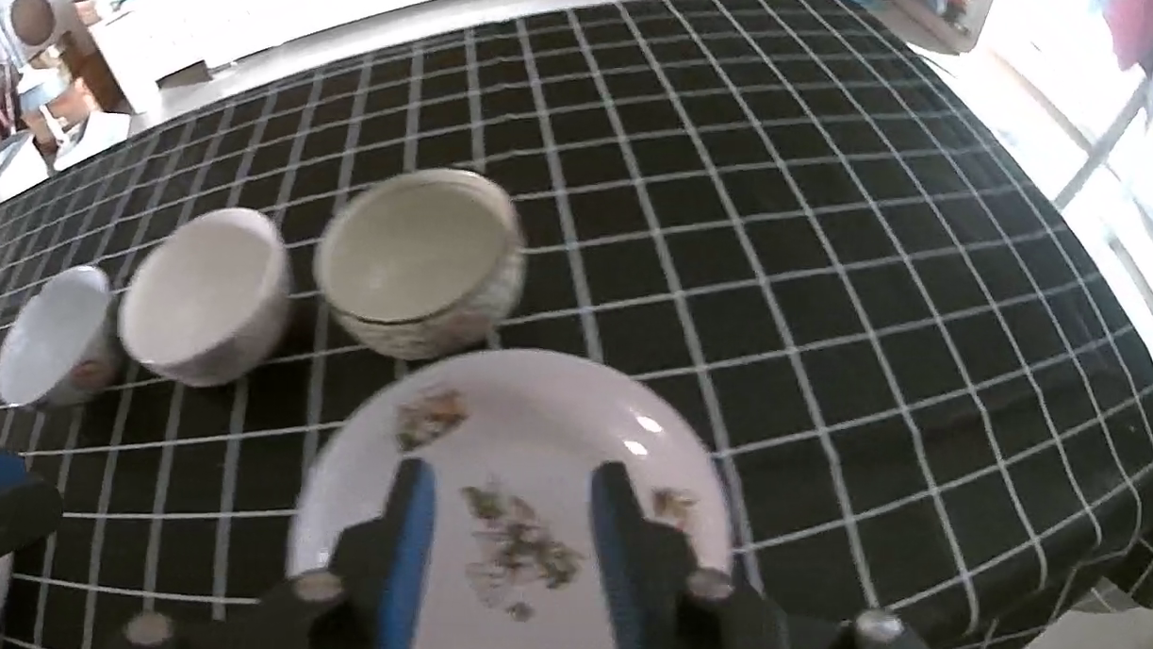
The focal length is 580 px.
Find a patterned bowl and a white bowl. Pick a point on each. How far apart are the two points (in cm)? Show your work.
Patterned bowl: at (420, 275), depth ≈ 30.0 cm
White bowl: at (205, 299), depth ≈ 32.2 cm
Gap across the image ≈ 14.2 cm
Depth gap = 32.2 − 30.0 = 2.2 cm
Straight-line distance = √(gap across the image² + depth gap²) = √(14.2² + 2.2²) = 14.4 cm
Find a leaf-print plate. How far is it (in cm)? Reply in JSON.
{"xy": [510, 556], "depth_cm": 23.5}
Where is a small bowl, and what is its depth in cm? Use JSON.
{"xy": [55, 337], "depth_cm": 32.9}
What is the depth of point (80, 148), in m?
1.370
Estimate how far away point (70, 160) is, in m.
1.356
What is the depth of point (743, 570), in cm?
21.8
